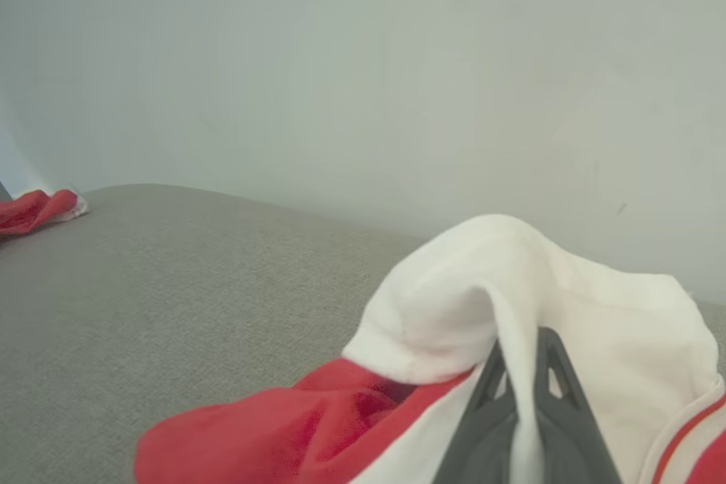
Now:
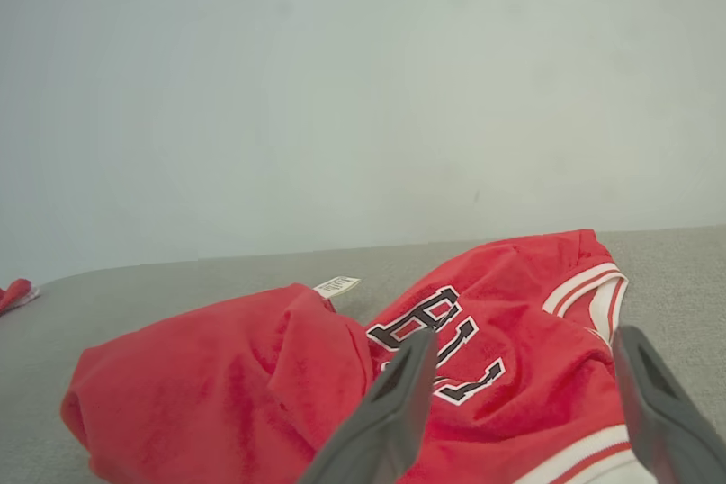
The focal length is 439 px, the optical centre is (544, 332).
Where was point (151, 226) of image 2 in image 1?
[238, 139]
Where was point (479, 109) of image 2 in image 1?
[680, 92]
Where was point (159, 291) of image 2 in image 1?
[209, 262]
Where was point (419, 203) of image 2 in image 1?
[556, 196]
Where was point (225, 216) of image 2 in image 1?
[320, 149]
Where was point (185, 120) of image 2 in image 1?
[294, 20]
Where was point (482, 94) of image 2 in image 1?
[693, 73]
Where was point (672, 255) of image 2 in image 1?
out of view
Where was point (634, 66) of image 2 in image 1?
out of view
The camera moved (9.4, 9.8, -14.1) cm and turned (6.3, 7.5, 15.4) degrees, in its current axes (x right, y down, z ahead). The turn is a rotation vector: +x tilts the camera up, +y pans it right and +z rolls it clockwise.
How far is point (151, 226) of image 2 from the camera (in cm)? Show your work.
Same point in image 1: (238, 139)
Lens distortion: too large to triangulate
Depth by eye ≈ 66.4 cm
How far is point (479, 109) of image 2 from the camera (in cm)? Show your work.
Same point in image 1: (680, 92)
Lens distortion: small
With the camera's turn undone = (680, 92) rotated by (-6.3, -7.5, -15.4) degrees = (558, 138)
Parallax in x = 558 − 479 = 79 px
Pixels from centre = 558 − 544 = 14 px
Depth = (focal length × move right − pixels from centre × move ahead) / parallax = (439 × 9.4 − 14 × (-14.1)) / 79 = (4126.6 − (-197.4)) / 79 = 4324 / 79 = 54.7 cm
